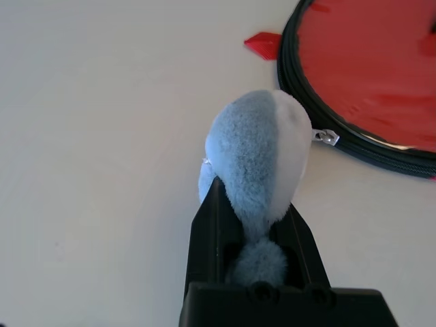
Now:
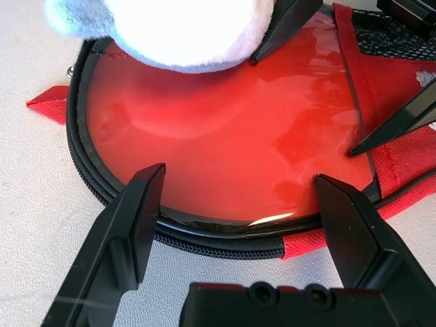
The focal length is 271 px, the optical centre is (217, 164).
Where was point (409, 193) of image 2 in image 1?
out of view
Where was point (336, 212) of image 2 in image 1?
on the gripper
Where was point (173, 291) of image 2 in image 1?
[330, 179]
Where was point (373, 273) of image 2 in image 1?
on the gripper
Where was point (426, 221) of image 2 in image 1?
out of view
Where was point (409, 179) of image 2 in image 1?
out of view
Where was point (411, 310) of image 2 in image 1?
on the gripper
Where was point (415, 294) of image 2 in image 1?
on the gripper
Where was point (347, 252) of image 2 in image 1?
on the gripper
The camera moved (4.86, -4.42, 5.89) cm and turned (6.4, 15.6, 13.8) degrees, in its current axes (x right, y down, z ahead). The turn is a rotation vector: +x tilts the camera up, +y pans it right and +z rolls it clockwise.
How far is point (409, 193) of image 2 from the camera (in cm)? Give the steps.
In image 1: out of view, so can't triangulate
Estimated depth ≈ 13.7 cm
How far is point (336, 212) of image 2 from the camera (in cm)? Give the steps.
In image 1: it moves with the camera, so can't triangulate
Estimated depth ≈ 10.4 cm
